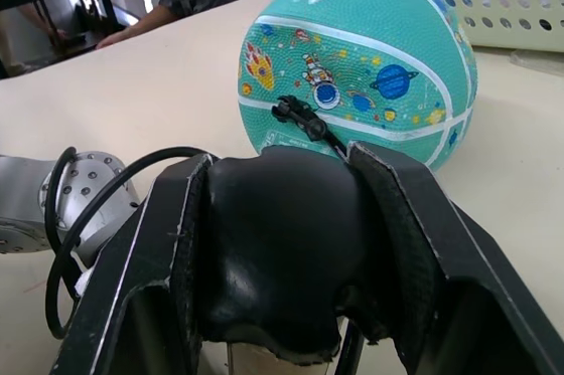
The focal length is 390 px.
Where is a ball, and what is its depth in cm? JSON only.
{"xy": [359, 42], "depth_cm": 23.2}
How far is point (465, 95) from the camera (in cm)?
24.7
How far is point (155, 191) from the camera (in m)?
0.07
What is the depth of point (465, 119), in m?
0.25
